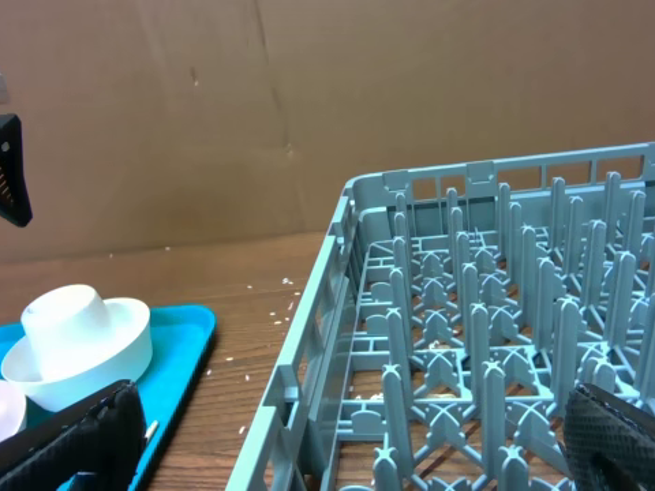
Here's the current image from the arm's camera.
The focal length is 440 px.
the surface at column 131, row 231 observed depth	69.8 cm.
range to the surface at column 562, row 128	54.5 cm.
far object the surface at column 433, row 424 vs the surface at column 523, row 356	The surface at column 523, row 356.
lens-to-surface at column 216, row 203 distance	65.4 cm.
